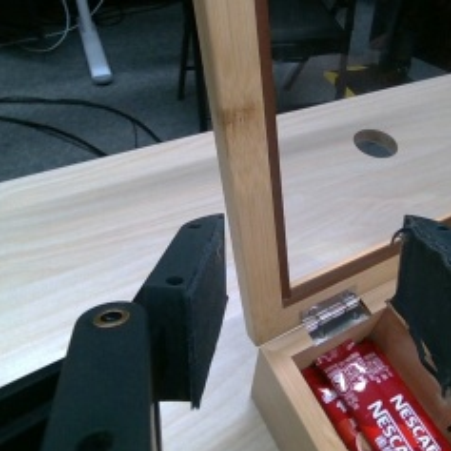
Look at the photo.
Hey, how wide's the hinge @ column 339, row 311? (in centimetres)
1.8 centimetres.
